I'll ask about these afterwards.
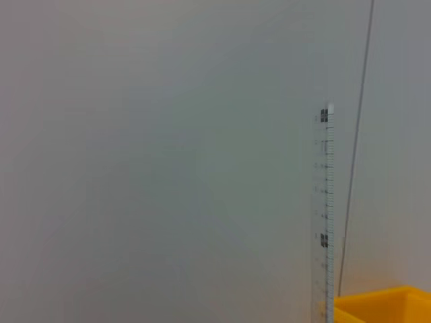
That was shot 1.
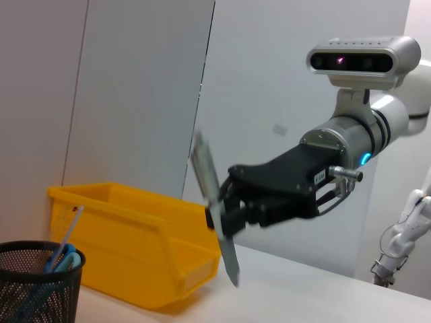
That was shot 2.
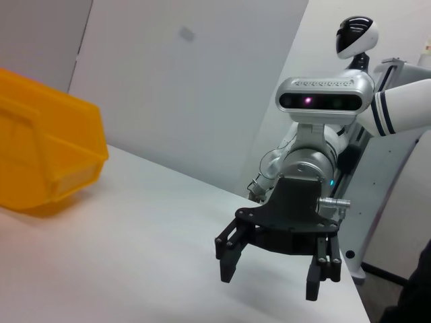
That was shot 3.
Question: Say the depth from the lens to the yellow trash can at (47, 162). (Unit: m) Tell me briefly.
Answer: Maybe 0.420 m.

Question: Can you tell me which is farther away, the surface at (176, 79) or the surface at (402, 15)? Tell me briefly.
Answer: It would be the surface at (402, 15).

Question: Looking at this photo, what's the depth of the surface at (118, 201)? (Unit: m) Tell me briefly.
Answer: Depth: 0.581 m.

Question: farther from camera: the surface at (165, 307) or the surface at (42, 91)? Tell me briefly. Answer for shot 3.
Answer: It would be the surface at (42, 91).

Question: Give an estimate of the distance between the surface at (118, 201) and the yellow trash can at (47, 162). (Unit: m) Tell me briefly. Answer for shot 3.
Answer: 0.174 m

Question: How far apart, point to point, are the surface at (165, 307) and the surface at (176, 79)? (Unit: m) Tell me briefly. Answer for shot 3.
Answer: Just about 0.536 m.

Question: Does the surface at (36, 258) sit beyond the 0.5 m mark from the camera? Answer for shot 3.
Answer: no

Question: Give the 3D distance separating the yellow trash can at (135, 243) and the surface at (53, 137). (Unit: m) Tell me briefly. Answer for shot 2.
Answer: The distance is about 0.180 m.

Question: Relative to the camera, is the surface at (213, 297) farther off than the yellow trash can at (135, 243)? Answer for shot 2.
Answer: yes

